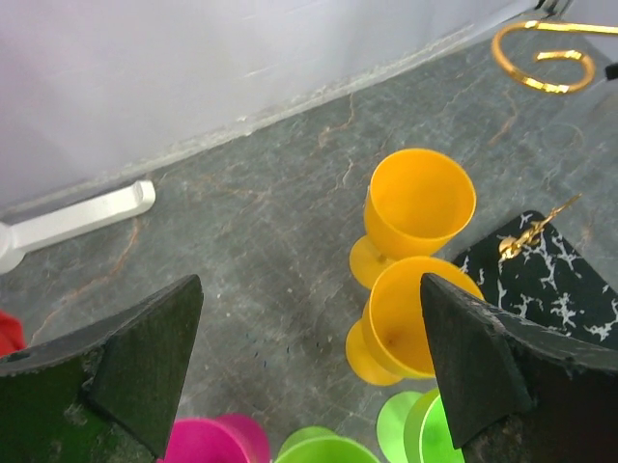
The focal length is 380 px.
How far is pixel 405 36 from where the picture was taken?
52.9cm

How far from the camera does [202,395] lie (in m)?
0.380

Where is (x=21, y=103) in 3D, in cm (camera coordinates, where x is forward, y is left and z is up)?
(34.2, 26.9, 11.7)

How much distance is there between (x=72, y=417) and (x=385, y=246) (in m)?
0.267

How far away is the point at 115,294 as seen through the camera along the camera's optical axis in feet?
1.371

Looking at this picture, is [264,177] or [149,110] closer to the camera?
[149,110]

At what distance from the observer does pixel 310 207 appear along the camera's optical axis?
473 mm

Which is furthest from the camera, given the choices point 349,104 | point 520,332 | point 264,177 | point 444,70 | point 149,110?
point 444,70

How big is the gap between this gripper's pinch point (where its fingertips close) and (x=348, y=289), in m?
0.289

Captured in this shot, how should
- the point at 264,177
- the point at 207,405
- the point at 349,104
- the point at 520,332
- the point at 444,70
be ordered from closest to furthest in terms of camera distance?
the point at 520,332 → the point at 207,405 → the point at 264,177 → the point at 349,104 → the point at 444,70

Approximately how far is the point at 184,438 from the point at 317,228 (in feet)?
0.908

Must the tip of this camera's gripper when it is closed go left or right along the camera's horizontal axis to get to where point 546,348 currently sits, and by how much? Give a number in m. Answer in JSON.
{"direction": "right", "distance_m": 0.049}

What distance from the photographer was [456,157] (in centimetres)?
51.3

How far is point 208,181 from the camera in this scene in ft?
1.581

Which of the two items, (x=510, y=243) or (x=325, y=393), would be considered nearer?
(x=325, y=393)

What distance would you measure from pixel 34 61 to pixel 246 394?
1.181ft

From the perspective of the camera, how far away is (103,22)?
0.319m

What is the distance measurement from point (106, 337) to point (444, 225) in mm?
292

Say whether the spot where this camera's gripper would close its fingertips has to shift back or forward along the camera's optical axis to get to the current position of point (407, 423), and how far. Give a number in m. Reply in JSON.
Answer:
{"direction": "forward", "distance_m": 0.105}

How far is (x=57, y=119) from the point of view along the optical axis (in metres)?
0.371

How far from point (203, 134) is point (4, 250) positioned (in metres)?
0.254

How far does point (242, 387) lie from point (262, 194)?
0.227 m

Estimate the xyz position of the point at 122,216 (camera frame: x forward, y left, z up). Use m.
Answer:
(0.444, 0.228, 0.017)

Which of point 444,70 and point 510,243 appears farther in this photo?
point 444,70

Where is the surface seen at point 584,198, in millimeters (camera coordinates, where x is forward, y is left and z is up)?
(495, -358, 43)

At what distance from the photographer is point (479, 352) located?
9.5 centimetres

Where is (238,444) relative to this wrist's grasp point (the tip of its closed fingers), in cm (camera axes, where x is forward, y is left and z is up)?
(7.2, 4.3, -10.7)
